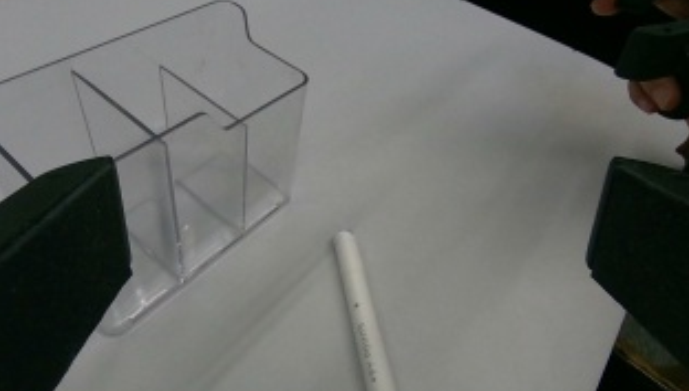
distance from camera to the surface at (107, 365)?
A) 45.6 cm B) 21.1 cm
B
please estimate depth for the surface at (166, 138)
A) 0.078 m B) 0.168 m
B
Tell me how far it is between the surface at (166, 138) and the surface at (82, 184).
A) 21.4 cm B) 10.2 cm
B
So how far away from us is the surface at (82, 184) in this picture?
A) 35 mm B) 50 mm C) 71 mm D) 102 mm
C
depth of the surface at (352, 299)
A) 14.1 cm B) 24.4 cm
B
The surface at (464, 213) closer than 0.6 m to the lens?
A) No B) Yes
B
